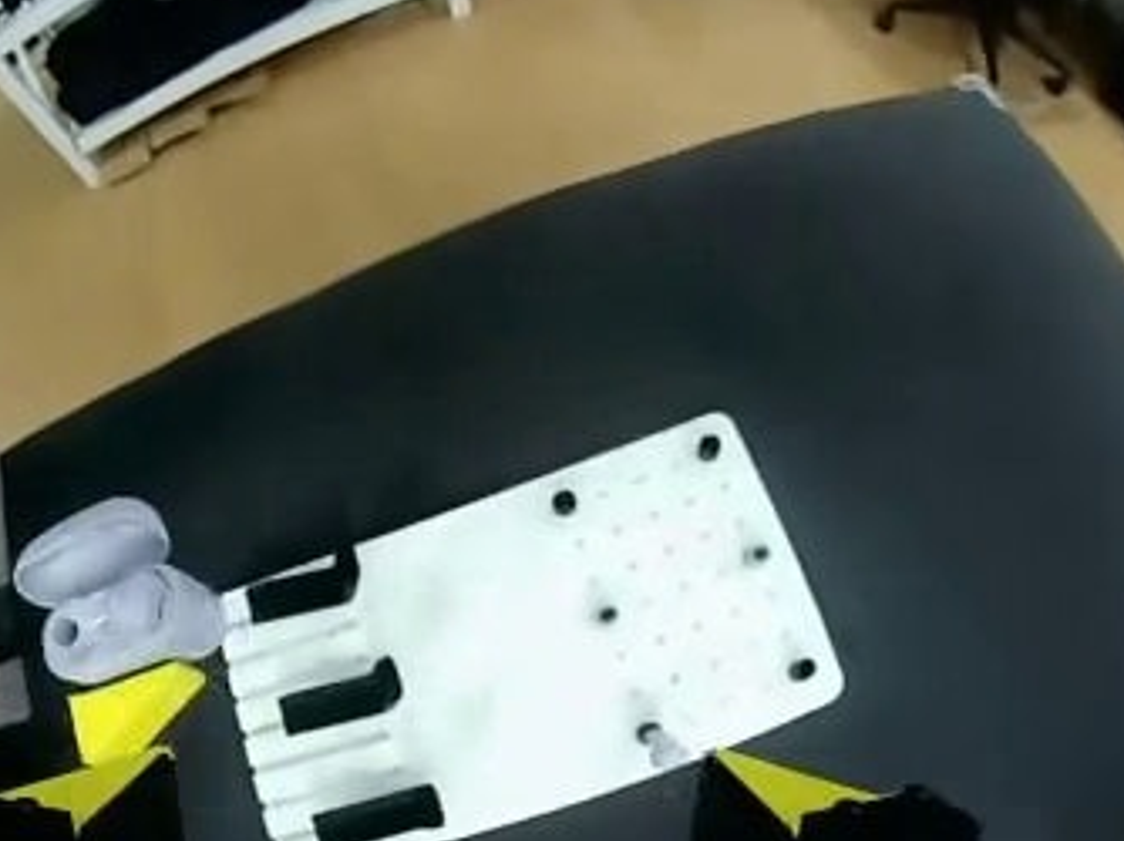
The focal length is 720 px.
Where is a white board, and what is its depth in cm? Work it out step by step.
Pixel: (587, 590)
Endpoints: (463, 507), (574, 803)
Apparent size = √((574 - 463)² + (803 - 507)²) = 316 px
Actual size ≈ 16.0 cm
Depth = focal length · actual size / apparent size = 720 · 16.0 / 316 = 36.5 cm
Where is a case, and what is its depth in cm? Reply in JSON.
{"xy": [116, 590], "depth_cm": 17.7}
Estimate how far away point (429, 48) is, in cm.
157.2
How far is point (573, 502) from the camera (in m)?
0.351
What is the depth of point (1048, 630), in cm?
28.7
